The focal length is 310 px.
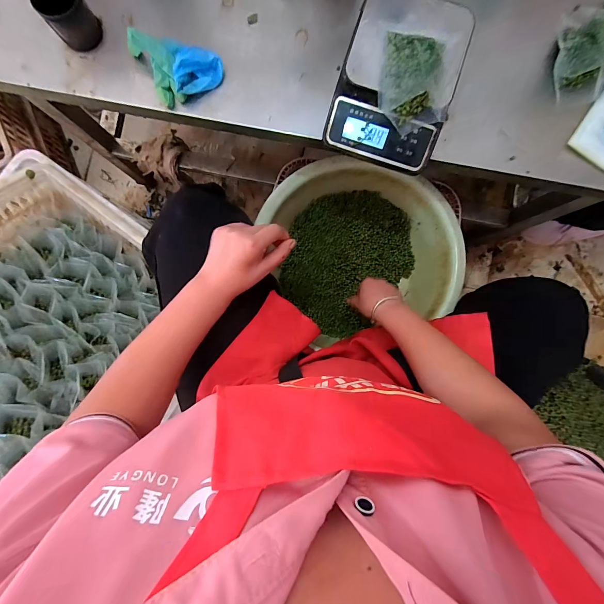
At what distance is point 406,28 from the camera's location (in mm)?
398

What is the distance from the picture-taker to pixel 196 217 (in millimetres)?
416

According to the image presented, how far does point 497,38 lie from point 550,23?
7.8 centimetres

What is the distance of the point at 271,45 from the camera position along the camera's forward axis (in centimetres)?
45.8

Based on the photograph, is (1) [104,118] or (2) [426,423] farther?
(1) [104,118]

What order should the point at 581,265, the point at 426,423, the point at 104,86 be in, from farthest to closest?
the point at 581,265 → the point at 104,86 → the point at 426,423

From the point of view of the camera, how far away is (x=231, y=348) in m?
0.417

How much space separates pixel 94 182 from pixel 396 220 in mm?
861

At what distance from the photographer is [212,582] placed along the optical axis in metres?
0.134

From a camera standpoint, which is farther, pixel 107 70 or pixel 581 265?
pixel 581 265

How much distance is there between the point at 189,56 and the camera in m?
0.418

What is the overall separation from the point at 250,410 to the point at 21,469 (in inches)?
7.31

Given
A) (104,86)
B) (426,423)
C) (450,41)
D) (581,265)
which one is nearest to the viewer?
(426,423)

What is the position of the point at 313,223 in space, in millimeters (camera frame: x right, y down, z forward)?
(24, -167, 652)

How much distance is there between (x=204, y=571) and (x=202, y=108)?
0.526 metres

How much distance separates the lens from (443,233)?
1.868ft

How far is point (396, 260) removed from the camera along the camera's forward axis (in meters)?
0.668

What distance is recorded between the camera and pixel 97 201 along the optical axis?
57.1 centimetres

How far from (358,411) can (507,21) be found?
2.025ft

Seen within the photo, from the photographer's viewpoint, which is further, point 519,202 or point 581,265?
point 581,265

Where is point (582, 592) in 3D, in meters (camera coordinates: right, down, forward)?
(0.126, 0.130, 0.138)

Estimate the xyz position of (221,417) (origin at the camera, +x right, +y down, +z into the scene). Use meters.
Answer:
(-0.061, 0.087, 0.230)

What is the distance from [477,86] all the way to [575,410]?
0.706 m
